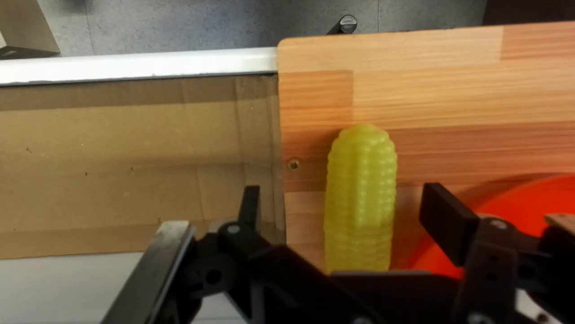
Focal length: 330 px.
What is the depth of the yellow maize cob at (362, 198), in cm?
15.1
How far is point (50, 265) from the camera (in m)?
0.277
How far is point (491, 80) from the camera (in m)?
0.160
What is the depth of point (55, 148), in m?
0.269
